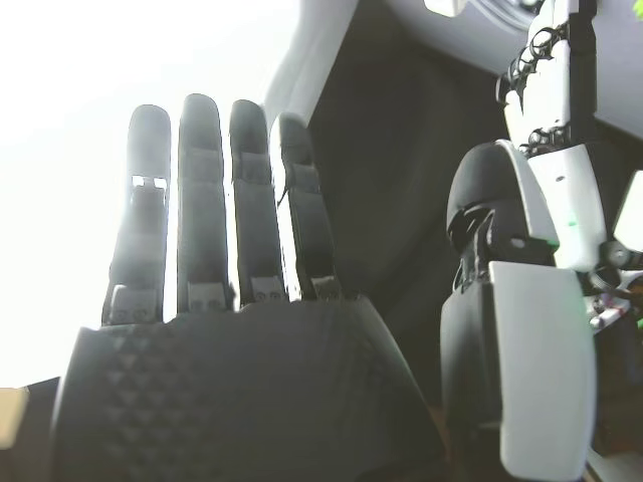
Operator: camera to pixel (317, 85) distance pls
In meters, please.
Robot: 0.451 m
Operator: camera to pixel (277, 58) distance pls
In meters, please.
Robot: 0.413 m
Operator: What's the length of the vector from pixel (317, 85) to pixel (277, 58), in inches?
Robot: 2.6 in
